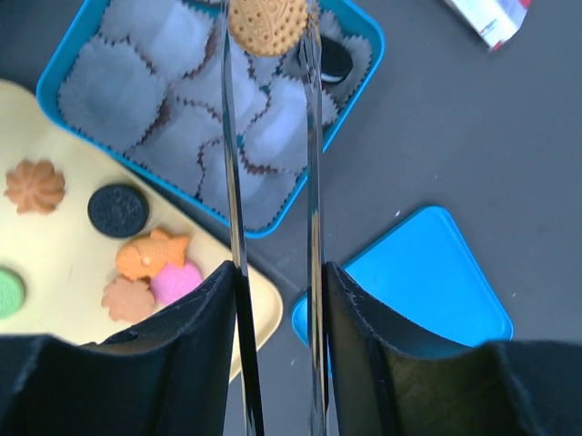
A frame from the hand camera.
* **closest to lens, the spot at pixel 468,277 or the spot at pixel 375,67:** the spot at pixel 375,67
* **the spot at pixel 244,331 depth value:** 13 centimetres
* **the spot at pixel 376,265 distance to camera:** 35 centimetres
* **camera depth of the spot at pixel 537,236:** 38 centimetres
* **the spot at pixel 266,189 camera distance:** 30 centimetres
